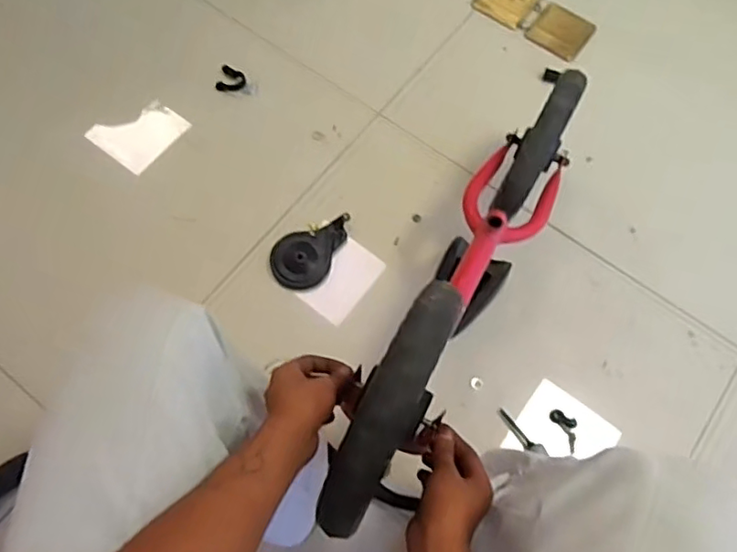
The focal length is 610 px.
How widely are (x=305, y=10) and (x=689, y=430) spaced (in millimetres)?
1094

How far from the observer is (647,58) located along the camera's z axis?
4.109ft

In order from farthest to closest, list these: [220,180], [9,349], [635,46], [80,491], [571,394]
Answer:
1. [9,349]
2. [635,46]
3. [220,180]
4. [571,394]
5. [80,491]

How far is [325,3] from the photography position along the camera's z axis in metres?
1.304

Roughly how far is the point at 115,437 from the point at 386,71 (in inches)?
39.43

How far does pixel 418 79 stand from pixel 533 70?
23.2 centimetres

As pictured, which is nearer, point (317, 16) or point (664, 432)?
point (664, 432)

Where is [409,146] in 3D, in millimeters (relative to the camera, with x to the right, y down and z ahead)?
(78, -248, 1161)

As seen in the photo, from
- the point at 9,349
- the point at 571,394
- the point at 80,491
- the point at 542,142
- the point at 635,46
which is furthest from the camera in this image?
the point at 9,349

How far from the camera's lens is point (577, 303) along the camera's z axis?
108.2cm

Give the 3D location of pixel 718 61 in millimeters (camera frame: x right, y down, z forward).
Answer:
(724, -444, 1253)

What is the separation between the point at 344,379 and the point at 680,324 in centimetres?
72.3

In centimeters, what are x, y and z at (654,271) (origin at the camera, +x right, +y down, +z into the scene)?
(51.5, -0.7, 109.1)

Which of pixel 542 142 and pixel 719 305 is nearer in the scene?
pixel 542 142

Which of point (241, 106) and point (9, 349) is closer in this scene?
point (241, 106)

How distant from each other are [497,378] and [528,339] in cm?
9.5

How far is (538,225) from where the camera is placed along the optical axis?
906 millimetres

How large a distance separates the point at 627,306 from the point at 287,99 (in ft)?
2.466

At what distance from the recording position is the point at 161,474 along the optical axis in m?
0.431

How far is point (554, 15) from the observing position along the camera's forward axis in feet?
4.250

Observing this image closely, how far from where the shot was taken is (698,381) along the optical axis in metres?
1.019

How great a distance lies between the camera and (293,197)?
112.7cm

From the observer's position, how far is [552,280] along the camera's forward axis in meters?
1.104
